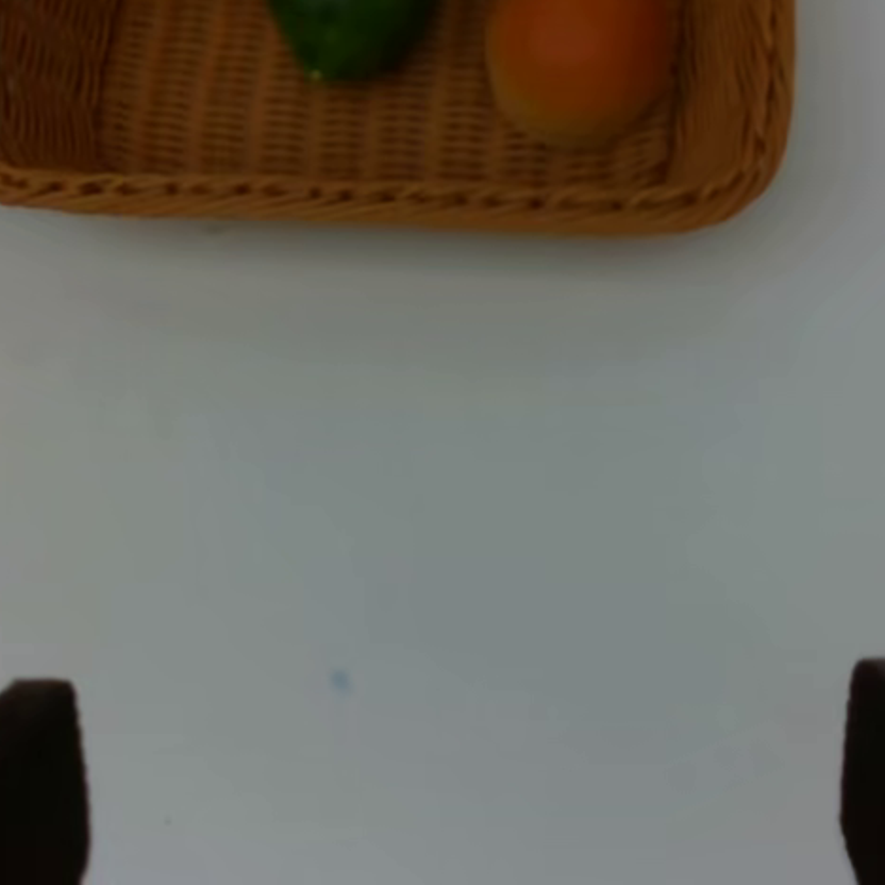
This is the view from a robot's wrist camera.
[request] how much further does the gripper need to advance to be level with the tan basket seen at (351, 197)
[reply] 11.4 inches
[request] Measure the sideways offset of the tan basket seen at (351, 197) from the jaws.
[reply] Left: 1.1 inches
